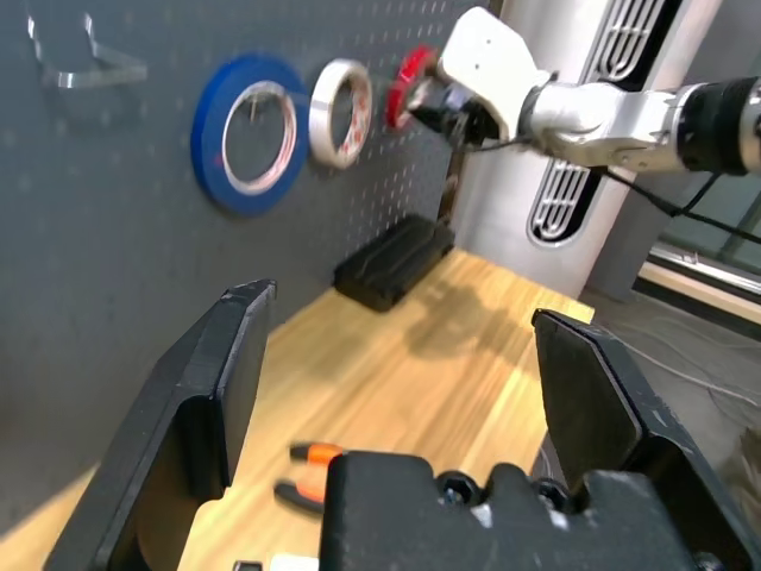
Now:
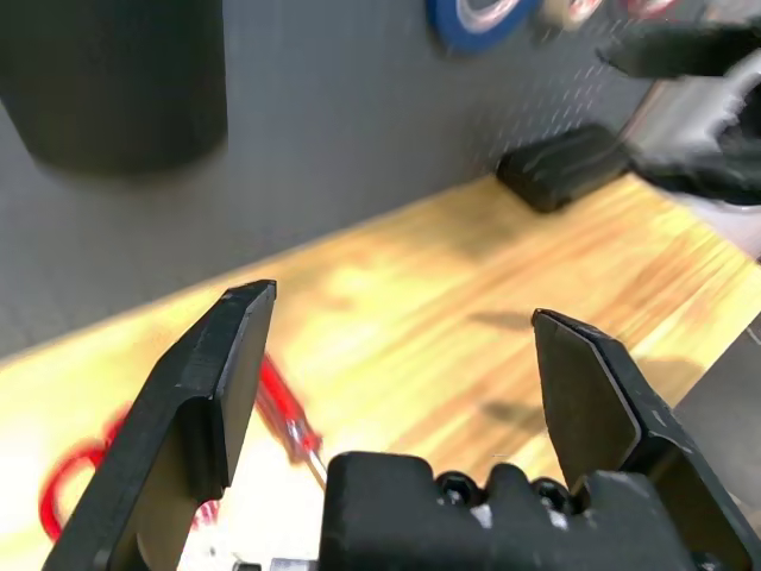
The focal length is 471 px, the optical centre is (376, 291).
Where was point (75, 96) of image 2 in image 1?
out of view
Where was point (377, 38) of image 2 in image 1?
[162, 228]
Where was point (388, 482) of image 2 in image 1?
on the gripper
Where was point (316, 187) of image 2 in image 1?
[144, 368]
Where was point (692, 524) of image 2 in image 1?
on the gripper
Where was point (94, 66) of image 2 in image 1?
out of view
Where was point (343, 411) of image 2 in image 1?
out of view
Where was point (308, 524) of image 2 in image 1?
out of view
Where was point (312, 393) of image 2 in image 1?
out of view
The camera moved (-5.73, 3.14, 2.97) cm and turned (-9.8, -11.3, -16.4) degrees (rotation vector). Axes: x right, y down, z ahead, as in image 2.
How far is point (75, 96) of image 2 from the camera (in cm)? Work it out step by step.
Match in image 1: out of view, so can't triangulate
Depth ≈ 19.4 cm
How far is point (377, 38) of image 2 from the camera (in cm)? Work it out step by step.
Match in image 1: (162, 228)
Lens distortion: small
Corrected for the turn = (162, 228) rotated by (9.8, 11.3, 16.4) degrees = (295, 106)
Shift in x = 295 - 377 = -82 px
Pixels from centre = 295 - 376 = -81 px
Depth = (focal length · move right - pixels from centre · move ahead) / shift = (471 · (-5.73) - (-81) · 2.97) / (-82) = (-2698.83 - (-240.57)) / (-82) = -2458.26 / (-82) = 30.0 cm
